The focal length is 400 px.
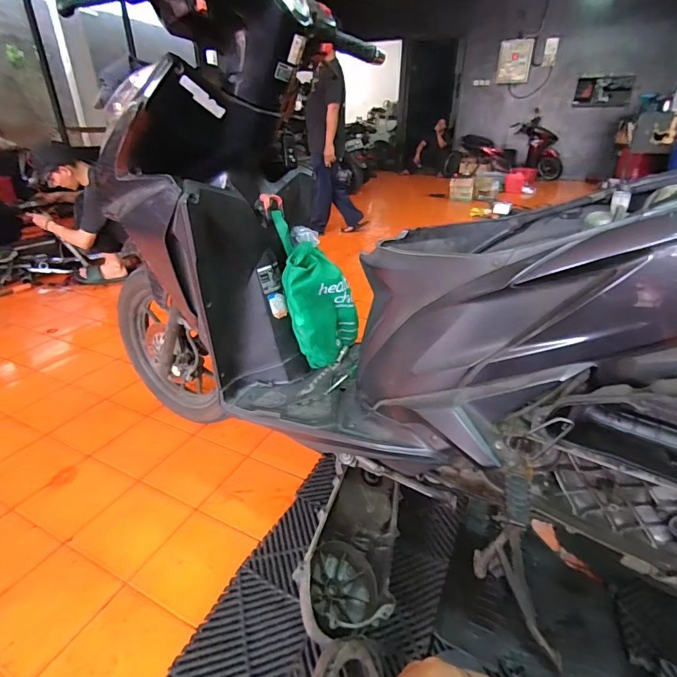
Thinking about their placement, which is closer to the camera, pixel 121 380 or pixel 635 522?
pixel 635 522

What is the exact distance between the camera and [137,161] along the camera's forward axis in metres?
0.74

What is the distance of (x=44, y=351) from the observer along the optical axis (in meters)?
2.18

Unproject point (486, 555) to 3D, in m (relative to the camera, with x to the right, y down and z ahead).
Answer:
(0.315, 0.461, 0.850)

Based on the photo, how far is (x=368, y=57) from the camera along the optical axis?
0.92 meters

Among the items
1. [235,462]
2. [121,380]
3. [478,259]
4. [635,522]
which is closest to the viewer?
[478,259]

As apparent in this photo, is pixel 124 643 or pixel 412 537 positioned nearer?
pixel 124 643

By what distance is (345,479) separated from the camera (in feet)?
3.07

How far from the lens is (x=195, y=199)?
0.68m

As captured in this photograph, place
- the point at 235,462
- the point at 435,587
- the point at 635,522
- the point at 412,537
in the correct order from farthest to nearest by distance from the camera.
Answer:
the point at 235,462, the point at 412,537, the point at 435,587, the point at 635,522

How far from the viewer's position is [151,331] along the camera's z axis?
3.888 ft

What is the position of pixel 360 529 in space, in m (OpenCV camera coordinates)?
(0.047, 0.412, 0.861)

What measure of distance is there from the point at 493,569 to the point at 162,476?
32.58 inches

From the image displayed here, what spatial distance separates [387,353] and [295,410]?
25.7cm

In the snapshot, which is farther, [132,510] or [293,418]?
[132,510]

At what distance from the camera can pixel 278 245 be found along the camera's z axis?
92.4 centimetres

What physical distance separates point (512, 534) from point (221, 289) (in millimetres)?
767

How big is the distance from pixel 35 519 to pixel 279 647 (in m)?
0.69

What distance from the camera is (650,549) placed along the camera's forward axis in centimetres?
67.9

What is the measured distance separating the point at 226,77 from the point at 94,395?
1164mm

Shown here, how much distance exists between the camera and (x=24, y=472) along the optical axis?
3.568 ft

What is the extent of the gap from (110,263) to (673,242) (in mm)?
2783

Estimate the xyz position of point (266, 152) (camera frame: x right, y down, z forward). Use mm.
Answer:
(-153, -397, 853)
